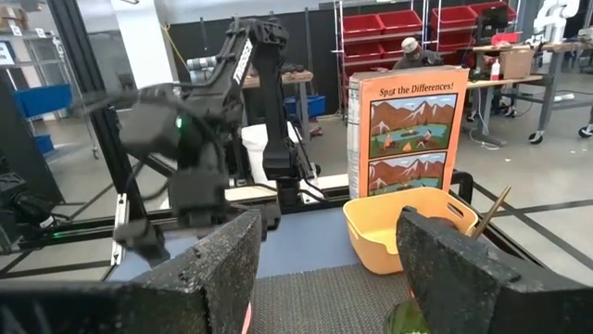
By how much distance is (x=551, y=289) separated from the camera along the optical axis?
0.051m

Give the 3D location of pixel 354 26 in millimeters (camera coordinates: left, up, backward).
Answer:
(-771, 1931, -4055)

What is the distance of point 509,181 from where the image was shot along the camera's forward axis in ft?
7.995

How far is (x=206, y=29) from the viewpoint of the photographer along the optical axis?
4.175 meters

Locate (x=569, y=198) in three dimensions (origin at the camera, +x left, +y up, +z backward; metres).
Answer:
(-1.954, -0.211, -2.135)

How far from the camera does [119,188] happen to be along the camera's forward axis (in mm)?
643

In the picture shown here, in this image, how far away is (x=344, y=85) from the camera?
4.113 metres

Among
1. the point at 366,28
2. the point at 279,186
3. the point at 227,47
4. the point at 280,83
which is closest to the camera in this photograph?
the point at 227,47

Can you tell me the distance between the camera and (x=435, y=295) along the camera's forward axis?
0.264ft

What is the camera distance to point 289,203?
2.327 feet

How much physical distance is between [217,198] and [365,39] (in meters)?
4.211

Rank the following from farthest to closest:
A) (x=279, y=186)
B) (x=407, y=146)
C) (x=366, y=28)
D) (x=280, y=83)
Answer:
(x=366, y=28)
(x=279, y=186)
(x=280, y=83)
(x=407, y=146)

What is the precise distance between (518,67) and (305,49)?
2569 millimetres

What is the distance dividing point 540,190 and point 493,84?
3.669 ft

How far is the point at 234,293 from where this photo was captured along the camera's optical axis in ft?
0.253

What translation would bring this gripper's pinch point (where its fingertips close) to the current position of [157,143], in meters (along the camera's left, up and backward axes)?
(0.155, 0.044, -0.196)

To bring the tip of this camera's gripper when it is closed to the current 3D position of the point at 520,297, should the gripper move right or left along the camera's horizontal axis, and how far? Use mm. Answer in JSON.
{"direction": "right", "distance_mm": 29}

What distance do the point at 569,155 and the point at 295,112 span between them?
263.1cm

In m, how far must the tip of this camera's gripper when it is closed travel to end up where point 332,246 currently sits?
0.487

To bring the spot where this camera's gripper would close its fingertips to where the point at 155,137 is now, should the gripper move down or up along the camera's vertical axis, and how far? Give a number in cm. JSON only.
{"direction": "up", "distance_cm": 5.0}

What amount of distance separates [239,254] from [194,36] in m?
4.746

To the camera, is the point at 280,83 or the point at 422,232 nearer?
the point at 422,232

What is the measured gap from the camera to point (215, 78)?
436 mm

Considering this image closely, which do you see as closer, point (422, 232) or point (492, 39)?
point (422, 232)

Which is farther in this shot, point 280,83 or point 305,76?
point 305,76

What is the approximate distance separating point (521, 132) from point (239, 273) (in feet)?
13.940

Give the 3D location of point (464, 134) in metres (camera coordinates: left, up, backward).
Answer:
(-1.991, 0.401, -3.553)
